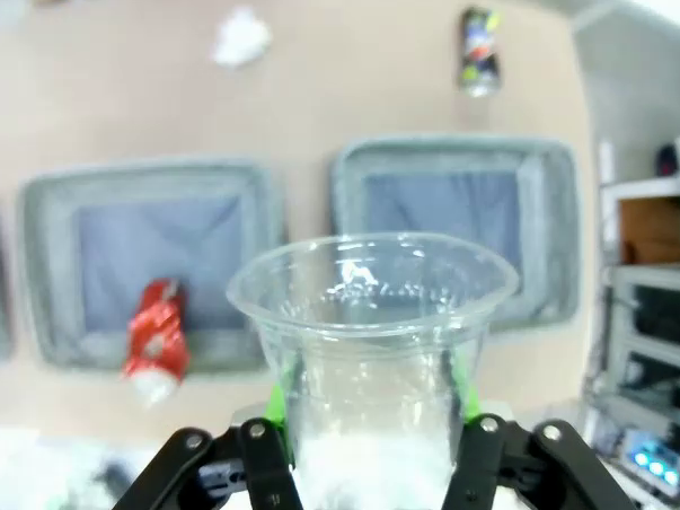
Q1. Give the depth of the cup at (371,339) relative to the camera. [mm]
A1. 94

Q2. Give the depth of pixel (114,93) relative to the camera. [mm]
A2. 419

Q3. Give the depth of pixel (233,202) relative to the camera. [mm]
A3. 445

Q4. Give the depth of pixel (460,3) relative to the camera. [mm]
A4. 477

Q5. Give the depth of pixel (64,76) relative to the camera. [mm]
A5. 404

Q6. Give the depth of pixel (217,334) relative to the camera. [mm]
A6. 453

